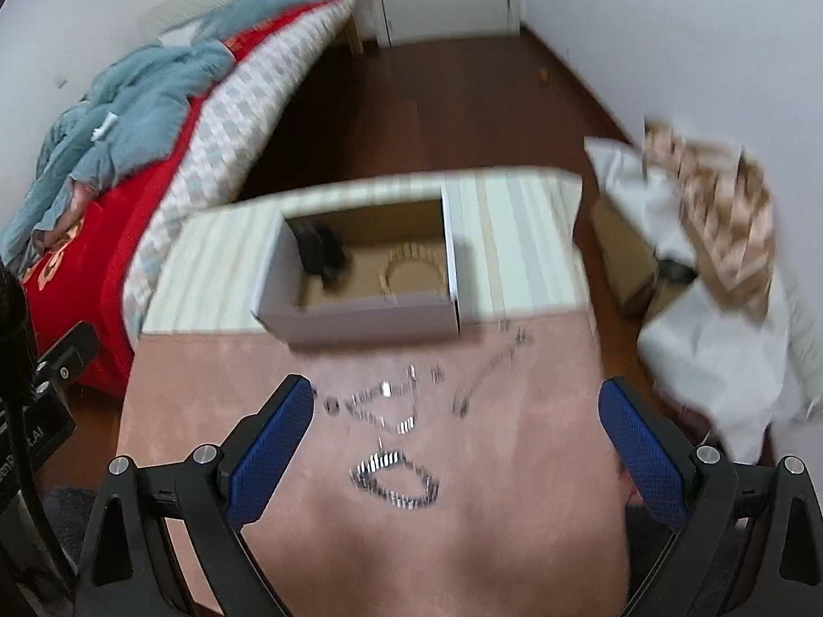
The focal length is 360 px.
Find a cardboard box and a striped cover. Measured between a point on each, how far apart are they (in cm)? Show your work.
Cardboard box: pixel (302, 314), depth ≈ 27.4 cm
Striped cover: pixel (520, 262), depth ≈ 36.8 cm
Gap across the image ≈ 19.9 cm
Depth gap = 36.8 - 27.4 = 9.4 cm
Distance = √(gap across the image² + depth gap²) = √(19.9² + 9.4²) = 22.0 cm
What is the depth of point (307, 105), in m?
1.496
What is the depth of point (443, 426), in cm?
28.2
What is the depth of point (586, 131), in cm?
123.1
